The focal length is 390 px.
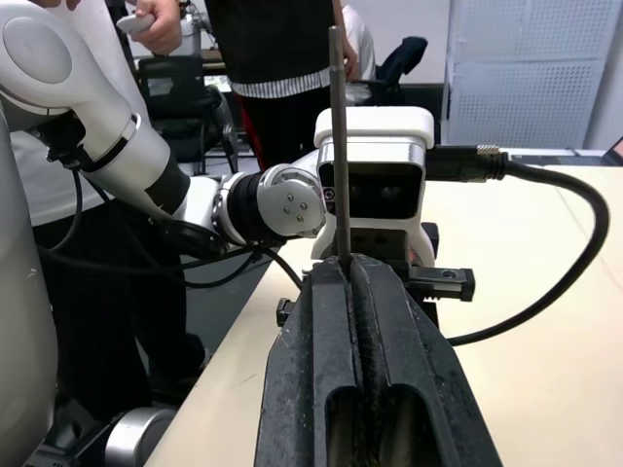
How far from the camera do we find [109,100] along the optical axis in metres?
0.273

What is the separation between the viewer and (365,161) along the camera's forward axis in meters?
0.152

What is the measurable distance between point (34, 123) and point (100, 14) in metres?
0.452

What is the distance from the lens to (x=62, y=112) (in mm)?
252

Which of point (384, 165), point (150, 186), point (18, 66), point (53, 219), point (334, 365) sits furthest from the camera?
point (53, 219)

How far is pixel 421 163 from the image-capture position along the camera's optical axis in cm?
14.9

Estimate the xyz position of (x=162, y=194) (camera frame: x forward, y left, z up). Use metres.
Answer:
(0.325, 0.125, 0.035)

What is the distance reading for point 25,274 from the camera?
238mm

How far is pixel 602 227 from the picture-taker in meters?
0.159

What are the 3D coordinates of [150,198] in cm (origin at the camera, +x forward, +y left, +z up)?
(32.0, 13.3, 3.1)

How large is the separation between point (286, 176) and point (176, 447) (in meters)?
0.220

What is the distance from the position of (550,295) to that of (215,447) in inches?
9.73

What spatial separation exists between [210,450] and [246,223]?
180 mm

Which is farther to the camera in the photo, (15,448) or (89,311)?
(89,311)

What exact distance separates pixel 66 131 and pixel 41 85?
35 mm

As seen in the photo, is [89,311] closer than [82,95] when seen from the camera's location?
No

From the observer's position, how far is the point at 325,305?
0.072m

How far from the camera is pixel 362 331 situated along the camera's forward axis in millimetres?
70

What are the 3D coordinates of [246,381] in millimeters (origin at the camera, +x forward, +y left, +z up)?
(331, 53, -128)

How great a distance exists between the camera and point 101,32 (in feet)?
1.923

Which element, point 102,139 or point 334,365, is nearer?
point 334,365

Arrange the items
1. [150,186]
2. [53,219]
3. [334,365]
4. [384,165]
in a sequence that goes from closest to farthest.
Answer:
[334,365]
[384,165]
[150,186]
[53,219]

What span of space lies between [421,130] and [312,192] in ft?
0.462
